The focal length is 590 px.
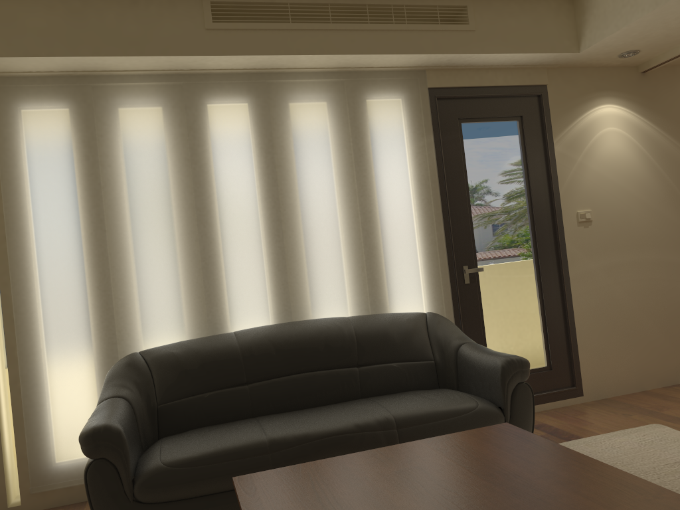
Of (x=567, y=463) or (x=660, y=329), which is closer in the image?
(x=567, y=463)

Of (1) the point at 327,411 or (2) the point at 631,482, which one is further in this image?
(1) the point at 327,411

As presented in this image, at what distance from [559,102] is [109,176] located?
3352 millimetres

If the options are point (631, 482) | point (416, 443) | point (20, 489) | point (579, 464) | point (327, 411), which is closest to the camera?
point (631, 482)

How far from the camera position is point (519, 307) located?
14.7 ft

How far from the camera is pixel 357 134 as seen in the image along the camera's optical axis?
4112 millimetres

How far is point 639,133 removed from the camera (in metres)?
4.78

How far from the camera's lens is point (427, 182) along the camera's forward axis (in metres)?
4.23

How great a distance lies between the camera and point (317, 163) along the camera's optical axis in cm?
402

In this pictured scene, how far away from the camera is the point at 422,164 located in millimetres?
4230

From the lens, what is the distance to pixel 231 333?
3.57 metres

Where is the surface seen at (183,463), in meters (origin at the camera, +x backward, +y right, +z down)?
(-2.72, -0.72, 0.96)

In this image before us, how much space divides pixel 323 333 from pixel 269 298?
1.65 ft

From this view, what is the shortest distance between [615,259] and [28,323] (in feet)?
13.8

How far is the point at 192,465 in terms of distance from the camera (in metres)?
2.72

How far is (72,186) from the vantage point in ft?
11.8

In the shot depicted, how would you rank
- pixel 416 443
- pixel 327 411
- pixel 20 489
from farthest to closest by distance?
pixel 20 489 > pixel 327 411 > pixel 416 443

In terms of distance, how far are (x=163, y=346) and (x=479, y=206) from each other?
97.0 inches

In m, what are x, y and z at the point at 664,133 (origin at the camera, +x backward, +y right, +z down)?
(-4.85, 2.67, -1.00)

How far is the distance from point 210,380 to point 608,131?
3.61 meters

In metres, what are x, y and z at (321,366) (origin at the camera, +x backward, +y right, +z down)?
(-3.53, -0.11, 0.67)

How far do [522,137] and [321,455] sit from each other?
9.58 ft
